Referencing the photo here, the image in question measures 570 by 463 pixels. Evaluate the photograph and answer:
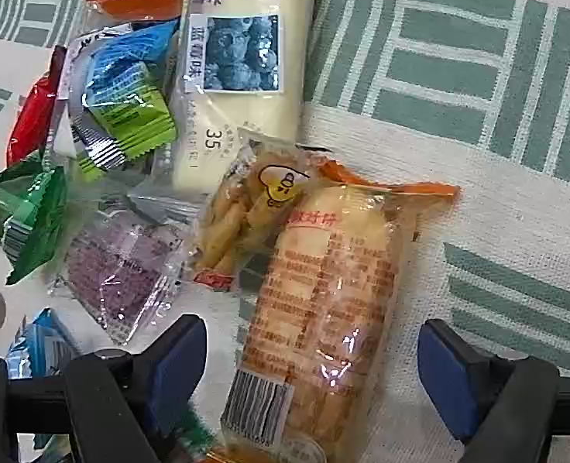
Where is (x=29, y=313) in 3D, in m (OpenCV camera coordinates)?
(-0.113, 0.037, 0.237)

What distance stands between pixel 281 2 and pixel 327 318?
0.105 meters

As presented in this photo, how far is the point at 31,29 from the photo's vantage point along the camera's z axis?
0.297 meters

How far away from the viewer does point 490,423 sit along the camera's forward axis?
74 millimetres

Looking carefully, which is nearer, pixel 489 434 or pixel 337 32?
pixel 489 434

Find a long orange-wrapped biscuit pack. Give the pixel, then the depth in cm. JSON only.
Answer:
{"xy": [332, 298], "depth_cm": 14.7}

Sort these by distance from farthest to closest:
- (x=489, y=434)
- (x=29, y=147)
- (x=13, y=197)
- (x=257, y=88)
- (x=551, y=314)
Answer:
(x=29, y=147)
(x=13, y=197)
(x=257, y=88)
(x=551, y=314)
(x=489, y=434)

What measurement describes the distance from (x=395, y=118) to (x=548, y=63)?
0.167 feet

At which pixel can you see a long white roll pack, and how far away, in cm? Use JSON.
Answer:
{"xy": [250, 27], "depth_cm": 18.0}

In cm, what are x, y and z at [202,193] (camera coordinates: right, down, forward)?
(-2.6, -1.2, 18.3)

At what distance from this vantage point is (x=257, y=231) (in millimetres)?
162

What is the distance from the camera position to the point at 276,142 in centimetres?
16.4

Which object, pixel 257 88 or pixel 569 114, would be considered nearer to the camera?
pixel 569 114

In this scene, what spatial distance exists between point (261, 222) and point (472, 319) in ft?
0.212

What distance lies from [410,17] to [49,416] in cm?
15.7

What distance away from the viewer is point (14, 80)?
0.293 m

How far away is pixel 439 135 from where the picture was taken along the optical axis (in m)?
0.166

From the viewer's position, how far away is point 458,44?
0.167 m

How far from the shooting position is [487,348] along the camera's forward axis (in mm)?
151
